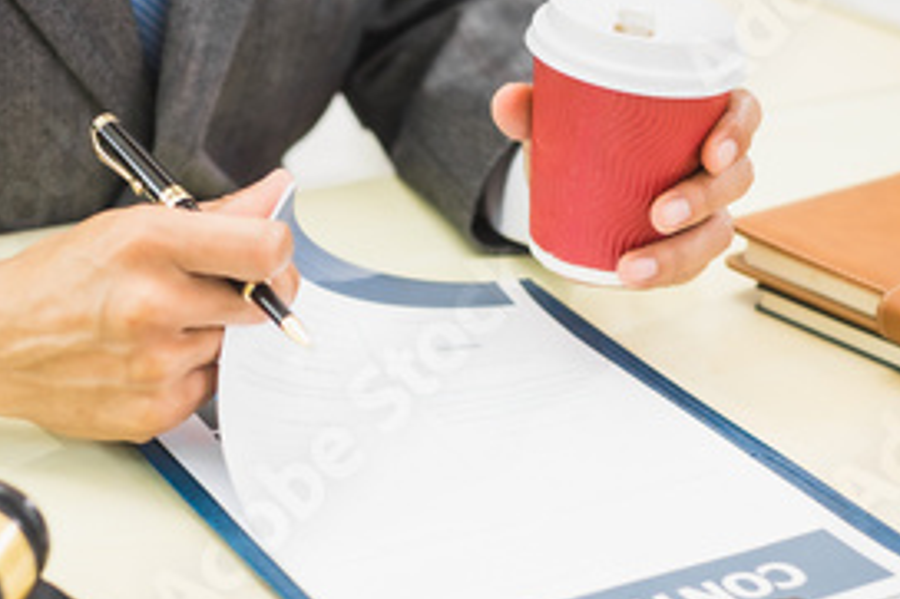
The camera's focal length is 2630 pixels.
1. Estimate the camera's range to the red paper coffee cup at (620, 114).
~113 cm
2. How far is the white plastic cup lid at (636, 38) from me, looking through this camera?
~111 cm
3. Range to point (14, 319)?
~110 cm
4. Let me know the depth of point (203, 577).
~105 cm
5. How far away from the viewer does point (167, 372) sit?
~109 cm
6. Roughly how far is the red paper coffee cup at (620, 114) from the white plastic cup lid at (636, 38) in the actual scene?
~4 cm
